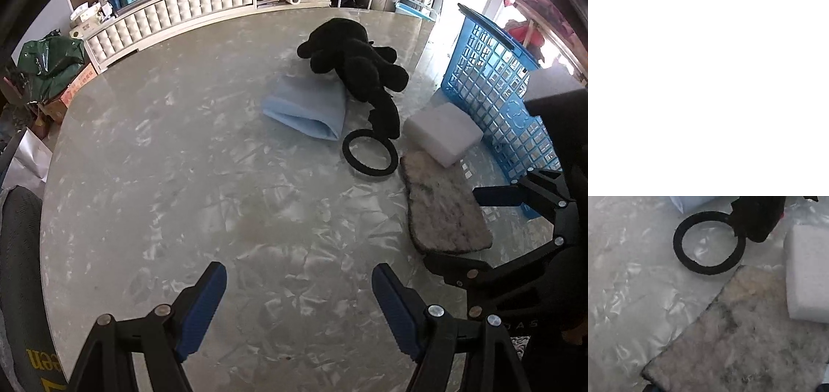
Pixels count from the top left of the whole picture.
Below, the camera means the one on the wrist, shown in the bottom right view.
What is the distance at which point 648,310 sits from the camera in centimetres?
9.8

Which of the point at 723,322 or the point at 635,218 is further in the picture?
the point at 635,218

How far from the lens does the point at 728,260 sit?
0.328ft

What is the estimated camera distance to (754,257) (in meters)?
0.102

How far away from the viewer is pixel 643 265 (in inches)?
4.22

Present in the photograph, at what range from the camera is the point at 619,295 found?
10.3cm

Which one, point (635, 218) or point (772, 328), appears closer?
point (772, 328)

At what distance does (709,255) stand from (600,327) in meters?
0.063

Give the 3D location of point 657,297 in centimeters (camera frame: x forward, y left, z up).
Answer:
(10.0, 2.3, -0.1)

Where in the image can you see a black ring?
[708,243]

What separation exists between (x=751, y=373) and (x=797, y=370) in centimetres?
1.8

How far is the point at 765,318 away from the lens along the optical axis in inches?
3.44

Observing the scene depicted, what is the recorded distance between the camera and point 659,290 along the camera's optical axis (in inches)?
3.99

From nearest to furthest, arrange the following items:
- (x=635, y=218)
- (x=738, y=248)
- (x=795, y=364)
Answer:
(x=795, y=364)
(x=738, y=248)
(x=635, y=218)

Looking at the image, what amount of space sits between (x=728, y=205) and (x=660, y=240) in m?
0.041

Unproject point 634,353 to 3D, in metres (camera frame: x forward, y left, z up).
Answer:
(0.092, 0.033, -0.025)

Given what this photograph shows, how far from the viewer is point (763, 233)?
0.311 ft

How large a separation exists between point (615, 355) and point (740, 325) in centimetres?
5.8
